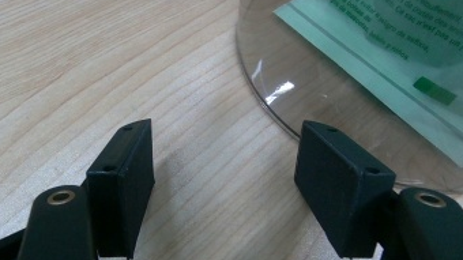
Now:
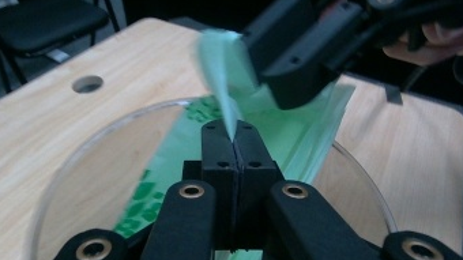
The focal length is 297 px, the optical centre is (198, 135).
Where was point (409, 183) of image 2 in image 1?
out of view
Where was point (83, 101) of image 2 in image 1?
out of view
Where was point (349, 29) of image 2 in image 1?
moved
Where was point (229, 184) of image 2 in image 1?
on the gripper
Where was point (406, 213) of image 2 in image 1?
out of view
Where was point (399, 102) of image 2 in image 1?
out of view
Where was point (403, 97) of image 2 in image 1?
out of view
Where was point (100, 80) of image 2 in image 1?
out of view
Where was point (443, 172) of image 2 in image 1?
out of view
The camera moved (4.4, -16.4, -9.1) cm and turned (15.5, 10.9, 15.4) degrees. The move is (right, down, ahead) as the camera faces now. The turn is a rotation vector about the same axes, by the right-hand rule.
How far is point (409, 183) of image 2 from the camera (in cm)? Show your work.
Match in image 1: out of view, so can't triangulate
Depth ≈ 33.7 cm
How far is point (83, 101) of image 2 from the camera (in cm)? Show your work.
Match in image 1: out of view, so can't triangulate
Depth ≈ 44.8 cm
